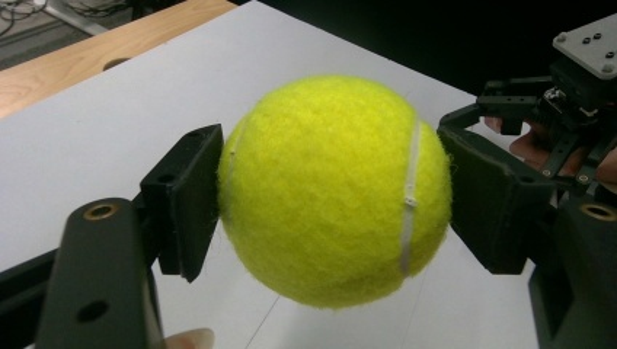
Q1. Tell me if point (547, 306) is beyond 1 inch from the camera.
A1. yes

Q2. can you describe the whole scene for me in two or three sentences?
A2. a black gripper has a tennis ball squeezed between its two jaws, above a flat white surface. there's a strip of light wood at the upper left with some cables beyond it, and the background at the top right is very dark. part of someone's hand shows near the black mechanism on the right.

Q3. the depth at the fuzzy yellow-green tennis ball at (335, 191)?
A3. 2.4 inches

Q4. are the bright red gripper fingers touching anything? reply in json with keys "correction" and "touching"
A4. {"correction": "the gripper fingers are black, not bright red", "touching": "a tennis ball"}

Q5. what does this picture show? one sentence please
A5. it's a close-up of a black gripper holding a yellow-green tennis ball over a white surface.

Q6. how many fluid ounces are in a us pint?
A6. there are 16 us fluid ounces in a us pint.

